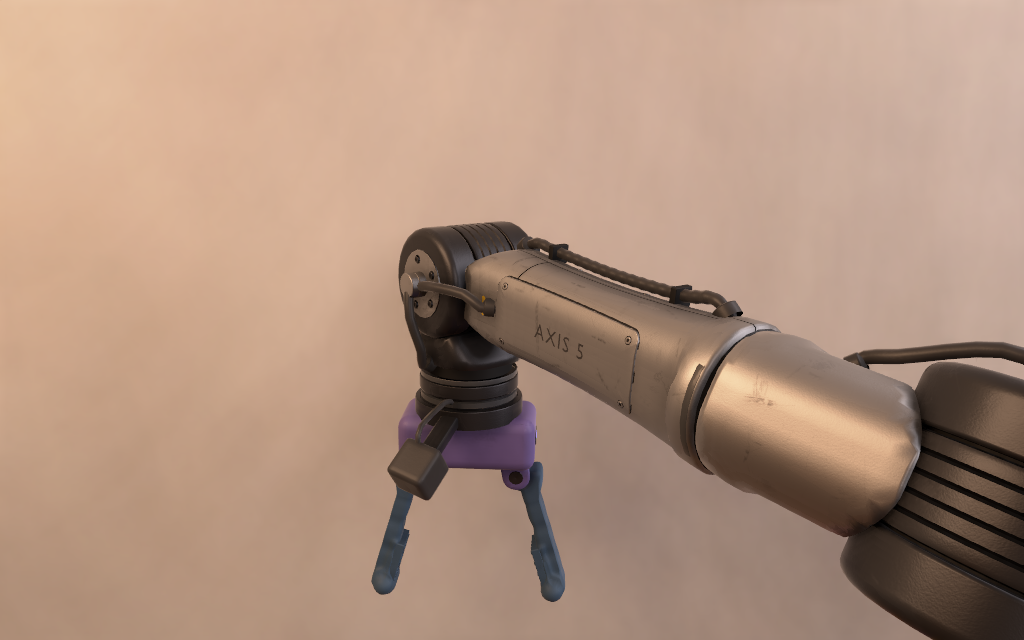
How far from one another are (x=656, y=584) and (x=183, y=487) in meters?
0.429

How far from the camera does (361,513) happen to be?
0.721 meters

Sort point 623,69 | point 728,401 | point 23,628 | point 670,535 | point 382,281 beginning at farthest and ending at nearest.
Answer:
point 23,628 → point 670,535 → point 382,281 → point 623,69 → point 728,401

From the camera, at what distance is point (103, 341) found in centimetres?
69.4

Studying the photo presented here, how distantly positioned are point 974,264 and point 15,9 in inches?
30.29

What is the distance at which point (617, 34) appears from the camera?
608mm

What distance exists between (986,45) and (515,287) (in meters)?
0.422

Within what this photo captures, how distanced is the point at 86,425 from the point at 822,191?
648mm

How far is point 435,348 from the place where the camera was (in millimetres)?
499

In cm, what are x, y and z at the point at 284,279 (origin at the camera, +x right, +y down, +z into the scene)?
(-18.7, -3.3, 67.1)

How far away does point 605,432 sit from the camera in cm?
68.9

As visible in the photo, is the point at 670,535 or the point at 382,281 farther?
the point at 670,535

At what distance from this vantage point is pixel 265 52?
2.054ft

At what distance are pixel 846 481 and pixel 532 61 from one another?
42.8 centimetres

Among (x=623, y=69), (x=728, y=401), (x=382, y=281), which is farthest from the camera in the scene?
(x=382, y=281)

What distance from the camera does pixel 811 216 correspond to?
634 mm

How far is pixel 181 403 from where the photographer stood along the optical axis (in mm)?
704

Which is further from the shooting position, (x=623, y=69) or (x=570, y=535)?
(x=570, y=535)

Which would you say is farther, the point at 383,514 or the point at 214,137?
the point at 383,514

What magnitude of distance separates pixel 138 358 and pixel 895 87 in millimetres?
645

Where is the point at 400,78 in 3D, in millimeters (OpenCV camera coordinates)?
(-86, -185, 625)

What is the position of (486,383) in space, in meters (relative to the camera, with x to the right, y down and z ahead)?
(-0.016, 0.039, 0.500)

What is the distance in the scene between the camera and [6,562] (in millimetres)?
755
